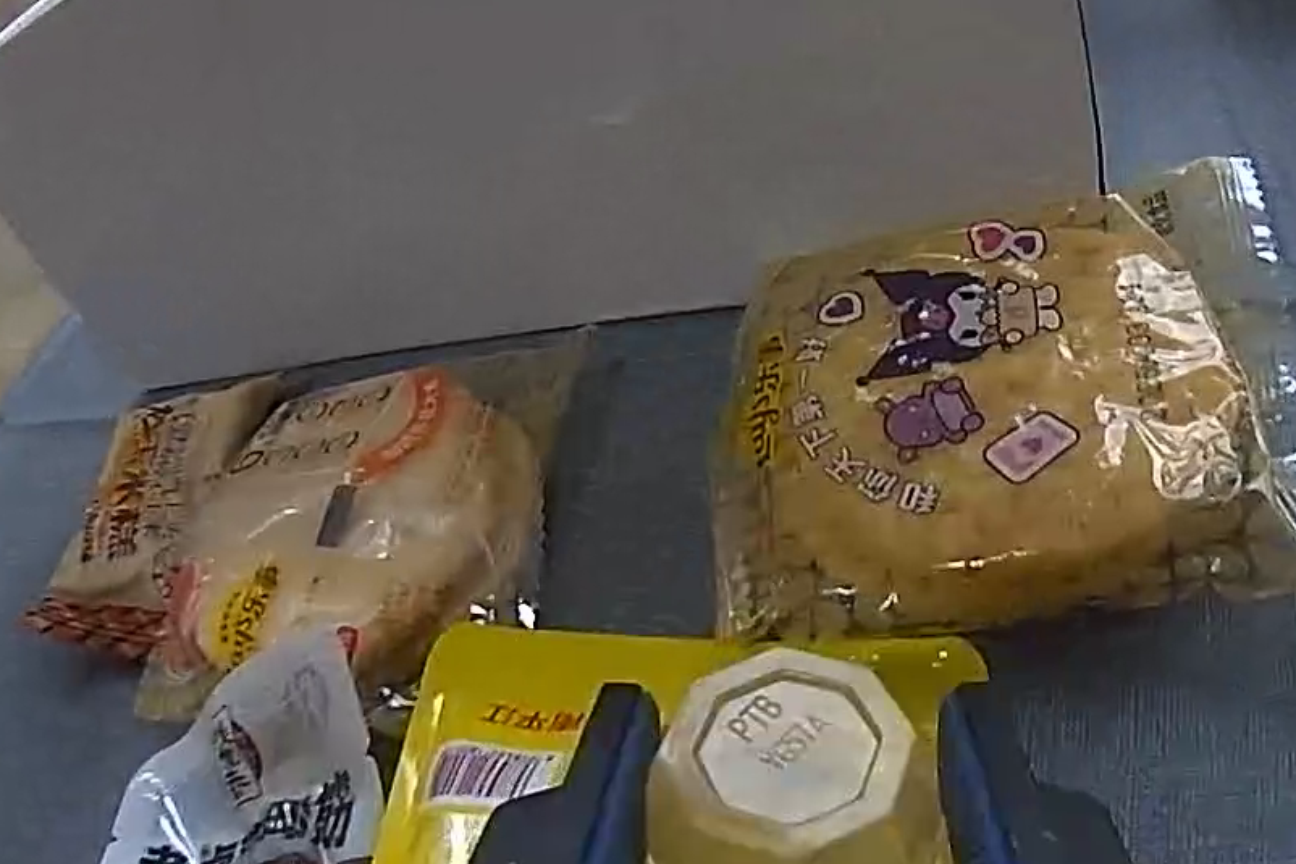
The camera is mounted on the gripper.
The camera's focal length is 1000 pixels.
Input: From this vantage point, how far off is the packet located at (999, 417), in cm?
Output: 14.6 cm
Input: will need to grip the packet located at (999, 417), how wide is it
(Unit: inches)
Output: 3.6 in
